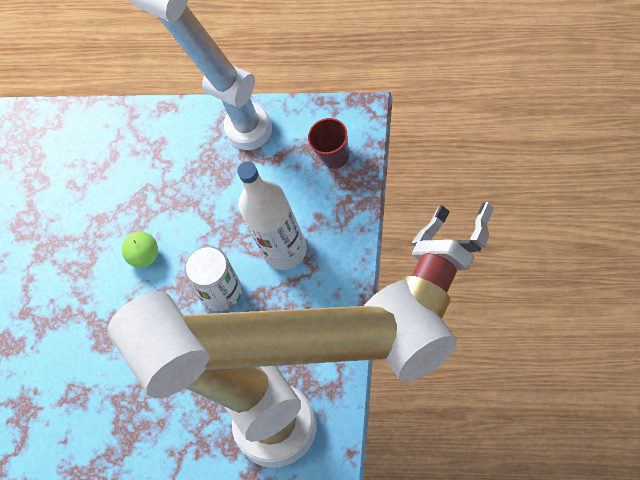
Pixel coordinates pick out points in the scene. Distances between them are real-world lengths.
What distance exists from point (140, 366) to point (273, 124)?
83.5 centimetres

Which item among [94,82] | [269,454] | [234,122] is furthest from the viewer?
[94,82]

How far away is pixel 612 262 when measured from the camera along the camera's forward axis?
4.067 meters

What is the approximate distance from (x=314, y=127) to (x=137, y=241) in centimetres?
35.2

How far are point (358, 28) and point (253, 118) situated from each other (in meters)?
1.041

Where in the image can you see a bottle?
[270,219]

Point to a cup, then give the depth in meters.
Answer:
[330, 142], 3.423 meters

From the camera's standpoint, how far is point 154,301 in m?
2.771

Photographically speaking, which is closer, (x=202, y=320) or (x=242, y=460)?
(x=202, y=320)

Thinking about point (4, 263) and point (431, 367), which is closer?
point (431, 367)

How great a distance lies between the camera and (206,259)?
3.264 metres

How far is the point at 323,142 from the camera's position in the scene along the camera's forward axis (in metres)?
3.414

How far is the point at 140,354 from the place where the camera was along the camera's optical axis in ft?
8.995

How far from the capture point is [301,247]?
131.09 inches

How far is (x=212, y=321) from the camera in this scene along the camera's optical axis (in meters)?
2.793

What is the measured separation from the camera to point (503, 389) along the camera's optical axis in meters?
3.997

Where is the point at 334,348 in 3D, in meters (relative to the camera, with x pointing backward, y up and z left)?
(-2.852, -0.154, -0.021)

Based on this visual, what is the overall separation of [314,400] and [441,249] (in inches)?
17.25

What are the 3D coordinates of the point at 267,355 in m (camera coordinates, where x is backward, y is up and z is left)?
(-2.816, -0.162, 0.073)
